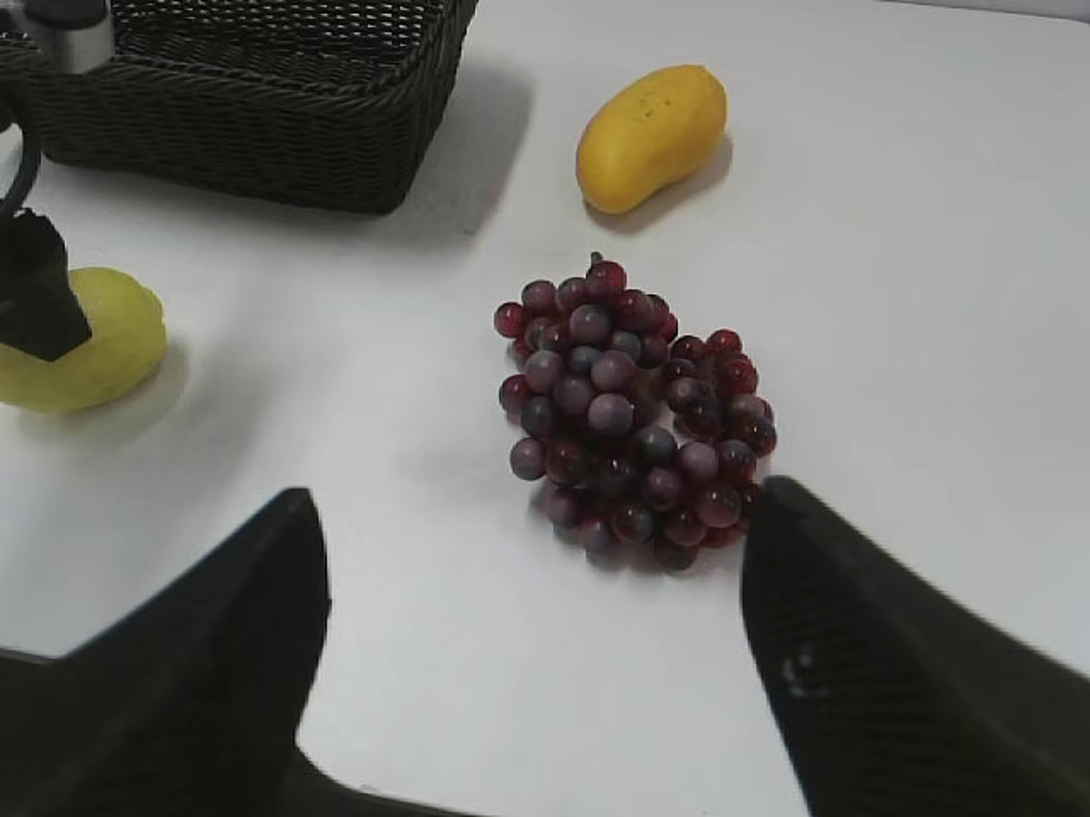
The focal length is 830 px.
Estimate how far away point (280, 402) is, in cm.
40.8
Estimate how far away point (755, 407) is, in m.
0.34
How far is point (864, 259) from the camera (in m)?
0.43
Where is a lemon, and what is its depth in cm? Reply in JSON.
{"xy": [104, 366], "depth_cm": 38.7}
